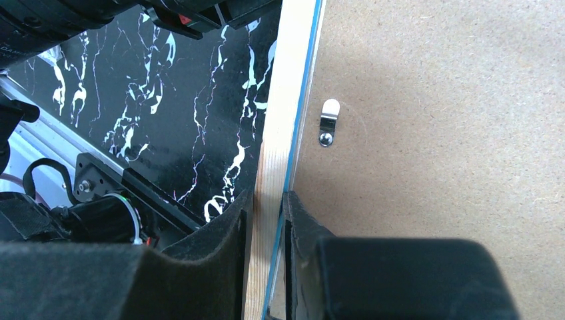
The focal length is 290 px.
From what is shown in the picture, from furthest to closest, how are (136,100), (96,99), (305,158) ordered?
(96,99)
(136,100)
(305,158)

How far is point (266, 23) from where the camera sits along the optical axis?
0.210 metres

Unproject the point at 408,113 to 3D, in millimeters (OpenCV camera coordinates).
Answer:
(78, -31, 178)

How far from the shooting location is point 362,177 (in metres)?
0.198

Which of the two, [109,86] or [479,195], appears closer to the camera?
[479,195]

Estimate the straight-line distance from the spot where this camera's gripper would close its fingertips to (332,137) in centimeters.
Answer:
7.6

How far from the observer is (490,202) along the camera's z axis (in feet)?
0.550

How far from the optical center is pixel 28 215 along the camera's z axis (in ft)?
0.728

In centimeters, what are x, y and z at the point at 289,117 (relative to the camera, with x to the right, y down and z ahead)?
(0.3, -2.2, 14.0)

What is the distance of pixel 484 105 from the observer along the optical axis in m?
0.160

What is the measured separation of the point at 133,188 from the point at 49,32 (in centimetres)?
20.6

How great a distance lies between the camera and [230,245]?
80 millimetres

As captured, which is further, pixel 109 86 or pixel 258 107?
pixel 109 86

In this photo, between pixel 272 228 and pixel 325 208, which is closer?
pixel 272 228

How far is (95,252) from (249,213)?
0.090 metres

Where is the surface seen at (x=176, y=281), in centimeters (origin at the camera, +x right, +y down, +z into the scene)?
(-1.5, 1.7, 4.1)

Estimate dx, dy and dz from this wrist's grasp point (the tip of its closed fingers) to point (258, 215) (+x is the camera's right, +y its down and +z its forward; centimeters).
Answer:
(-0.5, 1.0, 0.3)

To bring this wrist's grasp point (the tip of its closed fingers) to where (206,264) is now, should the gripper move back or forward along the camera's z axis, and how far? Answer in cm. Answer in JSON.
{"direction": "back", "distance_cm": 10.1}

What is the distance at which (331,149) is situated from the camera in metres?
0.204

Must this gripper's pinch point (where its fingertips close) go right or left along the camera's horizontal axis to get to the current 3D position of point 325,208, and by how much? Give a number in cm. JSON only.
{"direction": "right", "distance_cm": 3.9}

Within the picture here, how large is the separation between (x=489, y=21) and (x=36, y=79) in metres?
0.472

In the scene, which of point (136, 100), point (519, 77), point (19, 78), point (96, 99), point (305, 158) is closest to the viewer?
point (519, 77)

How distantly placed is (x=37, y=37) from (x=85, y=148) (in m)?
0.243

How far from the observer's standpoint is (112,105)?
30.6 cm

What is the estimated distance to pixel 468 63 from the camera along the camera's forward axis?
0.159 m

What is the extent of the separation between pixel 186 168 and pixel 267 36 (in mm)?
141

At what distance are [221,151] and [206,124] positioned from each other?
0.027m
